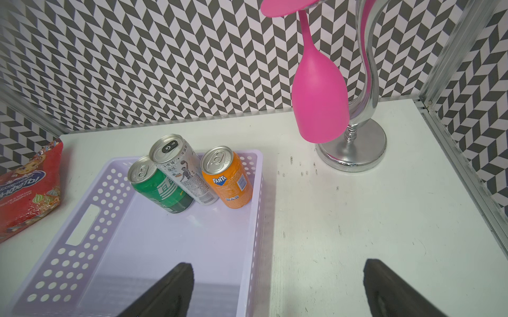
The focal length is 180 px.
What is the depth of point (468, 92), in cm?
38.5
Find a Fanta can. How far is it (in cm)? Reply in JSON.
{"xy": [228, 183], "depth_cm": 28.9}
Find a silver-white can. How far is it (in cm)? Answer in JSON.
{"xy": [190, 175], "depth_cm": 29.6}
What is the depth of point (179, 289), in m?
0.08
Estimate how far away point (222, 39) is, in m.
0.40
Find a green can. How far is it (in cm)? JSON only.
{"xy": [162, 192], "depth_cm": 31.1}
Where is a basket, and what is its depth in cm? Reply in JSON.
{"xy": [57, 260], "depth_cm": 29.5}
